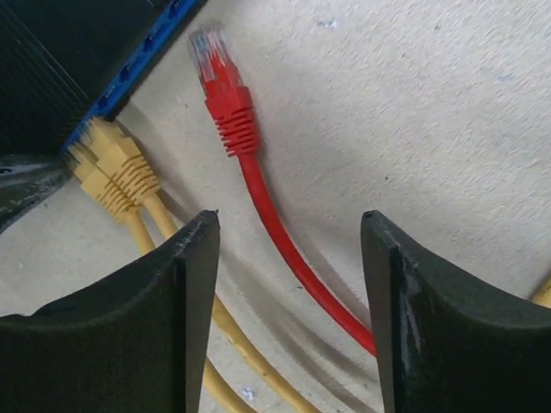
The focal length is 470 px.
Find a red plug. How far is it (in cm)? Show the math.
Location: (228, 100)
Endpoints: (198, 30), (251, 153)
Size in pixels = sqrt((251 - 198)^2 + (153 - 30)^2) = 134 px
Real size ≈ 4.6 cm
Depth = focal length * real size / size in pixels = 470 * 4.6 / 134 = 16.1 cm
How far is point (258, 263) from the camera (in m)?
0.181
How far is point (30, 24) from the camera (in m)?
0.150
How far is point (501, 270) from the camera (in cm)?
15.3
